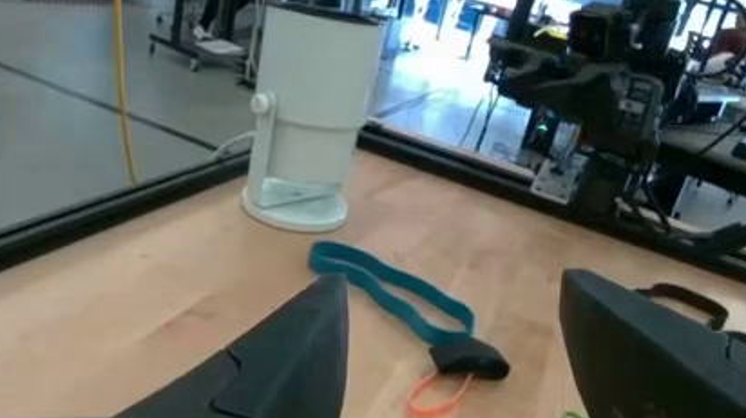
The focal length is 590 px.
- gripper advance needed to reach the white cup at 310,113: 39cm
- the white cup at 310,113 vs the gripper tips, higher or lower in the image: Higher
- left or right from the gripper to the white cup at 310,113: Left
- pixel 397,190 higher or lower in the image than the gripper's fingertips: Higher
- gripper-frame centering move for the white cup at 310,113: Left by 9cm / down by 6cm
